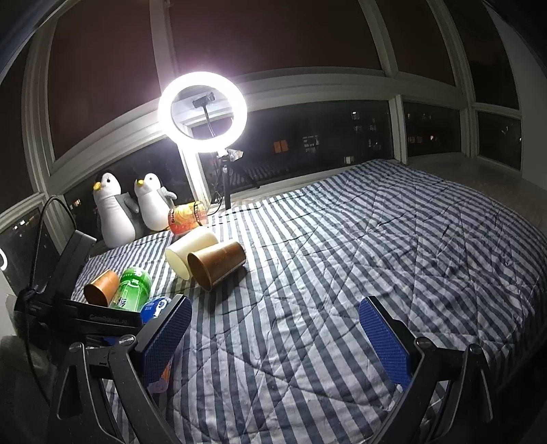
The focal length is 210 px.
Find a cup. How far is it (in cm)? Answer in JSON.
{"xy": [209, 264], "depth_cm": 30.3}
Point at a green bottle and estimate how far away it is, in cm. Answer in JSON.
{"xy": [132, 295], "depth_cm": 27.5}
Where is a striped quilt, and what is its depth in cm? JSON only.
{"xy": [274, 359], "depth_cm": 20.4}
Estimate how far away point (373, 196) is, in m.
0.487
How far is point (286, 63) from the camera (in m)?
0.562
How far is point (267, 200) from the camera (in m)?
0.618
